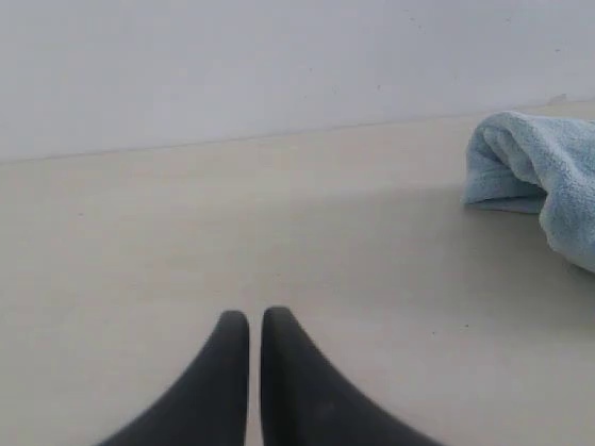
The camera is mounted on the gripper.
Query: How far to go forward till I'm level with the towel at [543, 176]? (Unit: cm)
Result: 26.0 centimeters.
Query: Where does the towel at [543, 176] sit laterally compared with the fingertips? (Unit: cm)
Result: 20.1 centimeters to the right.
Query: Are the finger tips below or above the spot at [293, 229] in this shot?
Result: Below.
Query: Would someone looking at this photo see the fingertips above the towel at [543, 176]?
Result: No.
